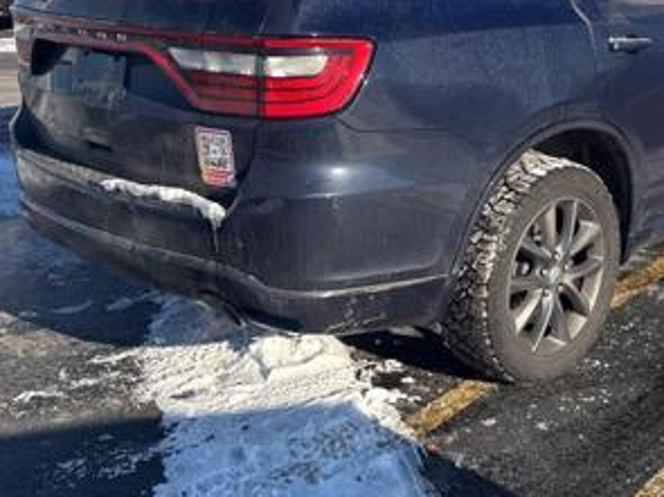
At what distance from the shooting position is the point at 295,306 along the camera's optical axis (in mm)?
2942

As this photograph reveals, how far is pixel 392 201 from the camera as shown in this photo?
9.66 feet

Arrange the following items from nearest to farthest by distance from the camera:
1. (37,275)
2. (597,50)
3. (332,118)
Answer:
(332,118) → (597,50) → (37,275)

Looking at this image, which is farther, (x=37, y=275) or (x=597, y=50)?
(x=37, y=275)

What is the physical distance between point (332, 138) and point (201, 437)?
1.10 meters

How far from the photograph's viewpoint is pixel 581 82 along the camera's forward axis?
3.34 m

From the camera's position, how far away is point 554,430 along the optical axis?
3264 mm

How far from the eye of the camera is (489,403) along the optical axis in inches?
136

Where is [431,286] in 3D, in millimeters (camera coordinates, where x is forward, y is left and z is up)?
(3142, -312, -119)

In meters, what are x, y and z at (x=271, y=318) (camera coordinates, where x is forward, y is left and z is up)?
(2.99, 0.17, -0.20)

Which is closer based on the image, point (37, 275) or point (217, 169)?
point (217, 169)

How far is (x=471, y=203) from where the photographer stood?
3140 millimetres

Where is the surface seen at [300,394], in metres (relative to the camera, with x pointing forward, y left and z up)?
(3.50, 0.10, -0.50)

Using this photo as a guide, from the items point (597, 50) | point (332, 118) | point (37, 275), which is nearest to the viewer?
point (332, 118)

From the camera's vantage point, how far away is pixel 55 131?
3608 mm

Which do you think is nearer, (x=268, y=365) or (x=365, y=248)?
(x=365, y=248)

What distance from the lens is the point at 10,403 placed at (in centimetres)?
361

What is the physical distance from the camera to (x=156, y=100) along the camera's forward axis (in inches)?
122

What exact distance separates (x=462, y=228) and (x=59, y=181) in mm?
1407

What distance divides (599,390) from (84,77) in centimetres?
206

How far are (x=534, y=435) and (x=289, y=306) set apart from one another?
0.94 metres

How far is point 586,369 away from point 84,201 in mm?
1875

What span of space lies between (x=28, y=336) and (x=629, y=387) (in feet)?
7.67
